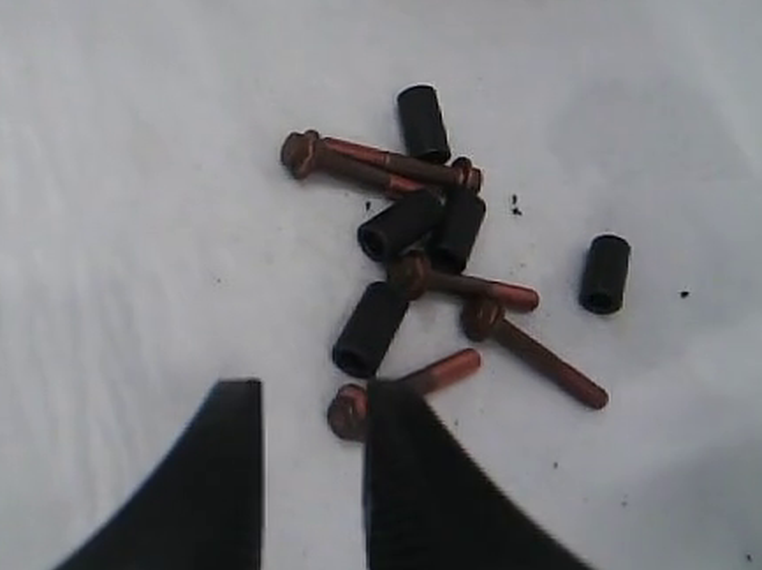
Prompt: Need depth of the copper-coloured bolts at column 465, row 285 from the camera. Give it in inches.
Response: Its depth is about 13.8 inches.

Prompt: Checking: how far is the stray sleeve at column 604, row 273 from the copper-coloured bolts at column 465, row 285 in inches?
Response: Approximately 3.0 inches.

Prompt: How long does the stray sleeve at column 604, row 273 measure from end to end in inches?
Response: Somewhere around 1.5 inches.

